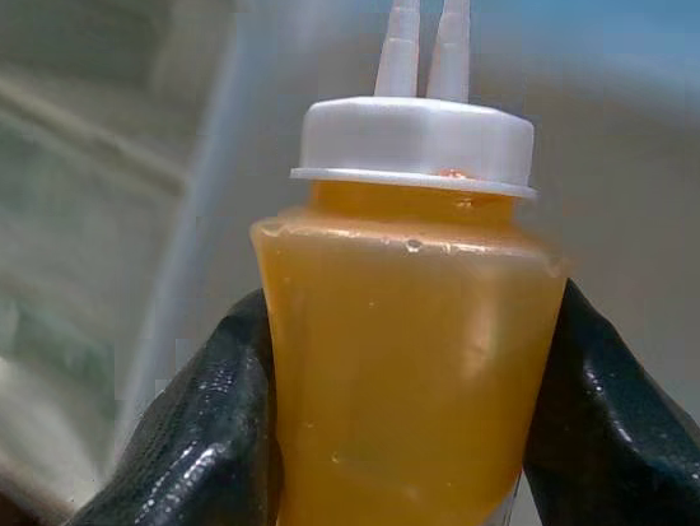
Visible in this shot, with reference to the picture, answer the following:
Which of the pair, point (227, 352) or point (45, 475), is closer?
point (227, 352)

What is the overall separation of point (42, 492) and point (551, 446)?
0.416 metres

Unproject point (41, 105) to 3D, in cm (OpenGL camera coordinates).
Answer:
(-24.4, 12.5, -41.4)

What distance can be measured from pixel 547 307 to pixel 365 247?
0.086 ft

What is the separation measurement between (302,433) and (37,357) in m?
0.489

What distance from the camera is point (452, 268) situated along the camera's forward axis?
0.203 feet

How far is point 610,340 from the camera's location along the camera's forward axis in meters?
0.067

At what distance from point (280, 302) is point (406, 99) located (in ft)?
0.102

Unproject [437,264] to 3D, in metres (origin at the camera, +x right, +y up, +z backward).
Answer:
(0.010, 0.000, -0.062)

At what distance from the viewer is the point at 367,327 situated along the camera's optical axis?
6.5 cm

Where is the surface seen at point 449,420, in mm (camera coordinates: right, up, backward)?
(13, -21, -67)

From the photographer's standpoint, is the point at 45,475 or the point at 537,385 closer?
the point at 537,385

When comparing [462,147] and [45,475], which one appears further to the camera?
[45,475]

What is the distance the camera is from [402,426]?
0.221 feet

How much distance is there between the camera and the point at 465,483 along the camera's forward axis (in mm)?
70

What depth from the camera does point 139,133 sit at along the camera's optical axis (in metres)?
0.384

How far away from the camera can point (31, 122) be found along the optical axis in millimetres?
421

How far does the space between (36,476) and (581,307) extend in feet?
1.410

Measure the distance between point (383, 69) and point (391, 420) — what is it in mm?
47

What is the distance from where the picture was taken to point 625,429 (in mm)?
57

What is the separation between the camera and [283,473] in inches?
2.87
